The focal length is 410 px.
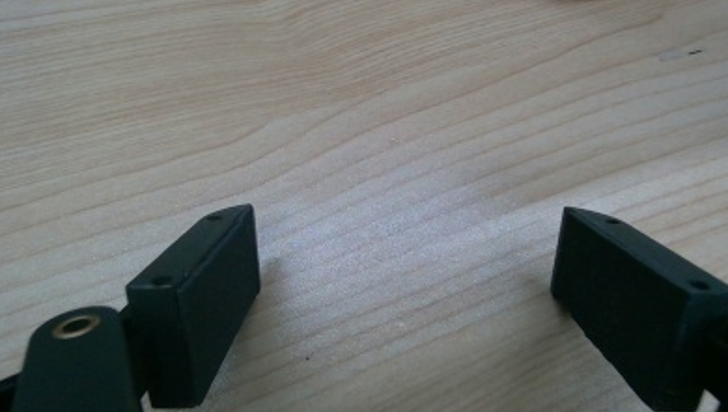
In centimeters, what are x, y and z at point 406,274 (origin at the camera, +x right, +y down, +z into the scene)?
(1.1, 1.8, 10.8)

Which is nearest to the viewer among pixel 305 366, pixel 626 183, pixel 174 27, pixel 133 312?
pixel 133 312

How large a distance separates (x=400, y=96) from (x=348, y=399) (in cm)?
9.4

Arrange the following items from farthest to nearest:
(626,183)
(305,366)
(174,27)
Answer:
(174,27), (626,183), (305,366)

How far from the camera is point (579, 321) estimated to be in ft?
0.298

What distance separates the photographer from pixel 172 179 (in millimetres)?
122

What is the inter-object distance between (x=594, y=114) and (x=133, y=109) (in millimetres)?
153

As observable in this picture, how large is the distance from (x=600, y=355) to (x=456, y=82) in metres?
0.093

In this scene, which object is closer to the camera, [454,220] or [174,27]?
[454,220]

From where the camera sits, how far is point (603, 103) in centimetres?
13.5

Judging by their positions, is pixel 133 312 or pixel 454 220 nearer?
pixel 133 312

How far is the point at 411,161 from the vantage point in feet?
0.409

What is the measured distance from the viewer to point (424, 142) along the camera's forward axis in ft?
0.419

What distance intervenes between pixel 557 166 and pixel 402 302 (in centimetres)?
6.4

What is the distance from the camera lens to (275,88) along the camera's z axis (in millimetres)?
139

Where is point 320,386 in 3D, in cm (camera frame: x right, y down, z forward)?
(-1.0, 4.3, 9.5)

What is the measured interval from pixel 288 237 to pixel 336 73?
0.064m

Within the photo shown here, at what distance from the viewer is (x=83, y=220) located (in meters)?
0.115

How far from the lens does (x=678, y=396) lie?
6.0 cm

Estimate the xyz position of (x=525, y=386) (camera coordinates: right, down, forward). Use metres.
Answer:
(0.038, 0.042, 0.094)

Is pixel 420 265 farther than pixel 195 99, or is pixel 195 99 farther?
pixel 195 99

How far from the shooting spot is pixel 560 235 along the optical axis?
86 millimetres
